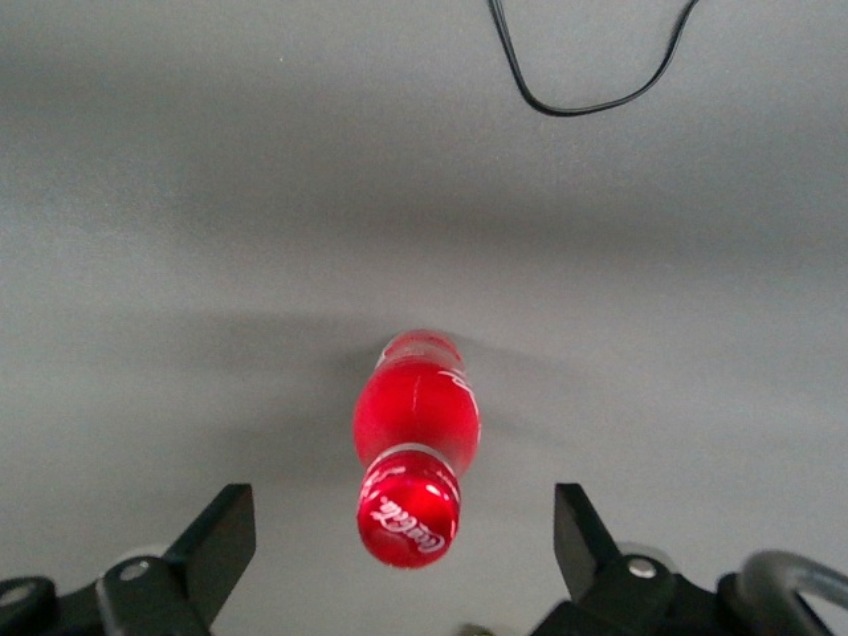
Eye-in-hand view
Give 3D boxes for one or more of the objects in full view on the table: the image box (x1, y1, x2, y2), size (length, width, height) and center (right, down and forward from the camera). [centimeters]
red coca-cola bottle: [354, 330, 480, 568]; [4.3, 4.3, 18.1]; [-0.2, 3.2, 21.6] cm

